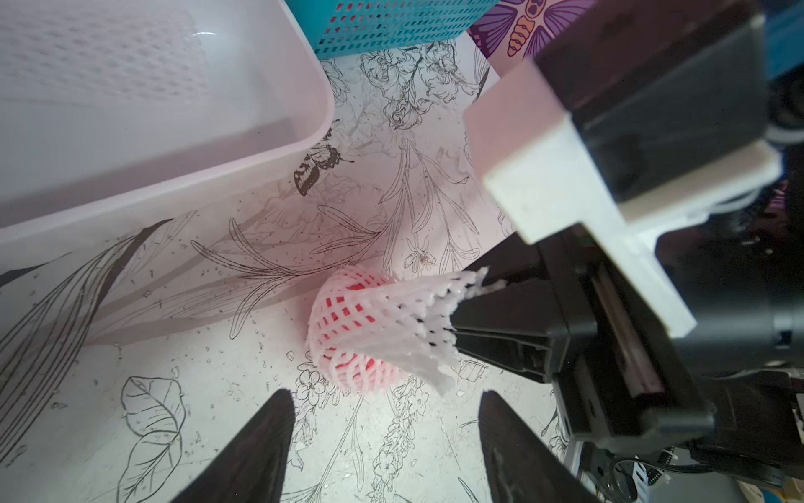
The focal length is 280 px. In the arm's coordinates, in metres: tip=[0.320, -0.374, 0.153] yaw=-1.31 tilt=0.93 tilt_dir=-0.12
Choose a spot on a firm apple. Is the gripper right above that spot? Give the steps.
Firm apple: at (344, 311)
Spot straight below the gripper: (306, 383)
Error right in the picture ~ 0.000 m
Error up in the picture ~ 0.037 m
Picture right, in the arm's axes = (cos(yaw), sin(yaw)) = (cos(-1.31), sin(-1.31)) = (0.258, -0.966)
Picture up, in the arm's axes = (-sin(yaw), cos(yaw)) = (0.966, 0.258)
Move = error right * picture right + error up * picture up = 0.000 * (0.258, -0.966) + 0.037 * (0.966, 0.258) = (0.036, 0.010) m
Target = tip + move = (0.320, -0.374) + (0.036, 0.010) = (0.356, -0.364) m
Length of the move = sqrt(0.036**2 + 0.010**2) = 0.037 m
Lined up (within 0.02 m)? 0.037 >= 0.02, so no
